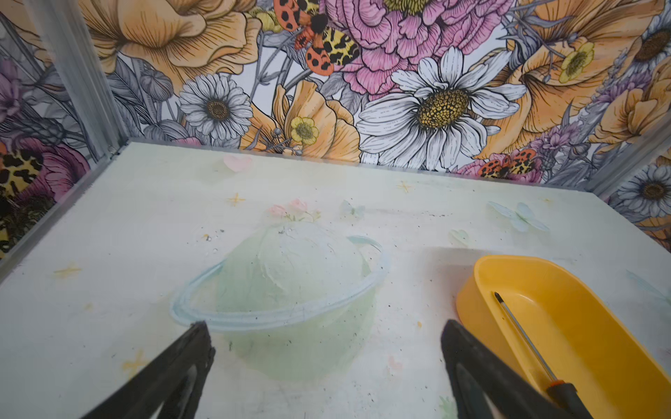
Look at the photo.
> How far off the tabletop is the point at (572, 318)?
It's 2.9 centimetres up.
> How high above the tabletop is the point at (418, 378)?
Its height is 0.0 centimetres.
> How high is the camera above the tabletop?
The camera is at 27.1 centimetres.
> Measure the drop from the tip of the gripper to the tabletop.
The tips are 17.2 centimetres up.
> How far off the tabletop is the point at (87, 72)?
It's 9.9 centimetres up.
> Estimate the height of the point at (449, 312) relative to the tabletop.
Its height is 0.0 centimetres.
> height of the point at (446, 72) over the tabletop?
It's 18.8 centimetres up.
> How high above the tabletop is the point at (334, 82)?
Its height is 13.8 centimetres.
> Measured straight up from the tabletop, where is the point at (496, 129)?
Its height is 10.4 centimetres.
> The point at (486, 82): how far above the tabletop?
It's 18.5 centimetres up.
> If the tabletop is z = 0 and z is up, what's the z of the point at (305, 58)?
Its height is 16.6 centimetres.
